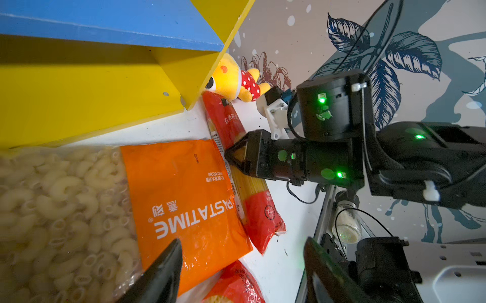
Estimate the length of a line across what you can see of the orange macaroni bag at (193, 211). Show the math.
Real span: about 13.5 cm
Opposite edges: (135, 223), (234, 204)
Span in the image = sqrt((234 - 135)^2 + (223 - 204)^2) = 101 px
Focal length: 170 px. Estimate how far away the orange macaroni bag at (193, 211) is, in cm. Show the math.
Distance = focal length * real span / span in the image = 170 * 13.5 / 101 = 22.7 cm
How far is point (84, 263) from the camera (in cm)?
13.7
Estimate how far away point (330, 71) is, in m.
0.48
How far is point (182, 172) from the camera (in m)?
0.23
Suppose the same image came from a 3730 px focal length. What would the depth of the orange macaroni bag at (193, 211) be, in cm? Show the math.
Distance = focal length * real span / span in the image = 3730 * 13.5 / 101 = 498.6 cm
